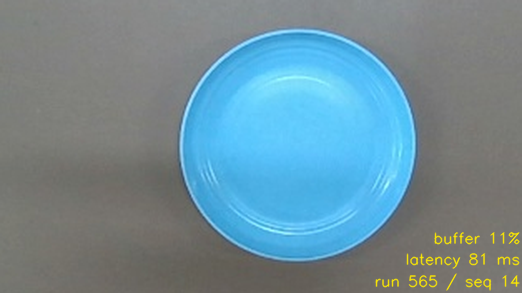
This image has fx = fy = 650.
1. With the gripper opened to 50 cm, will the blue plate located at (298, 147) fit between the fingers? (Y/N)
Y
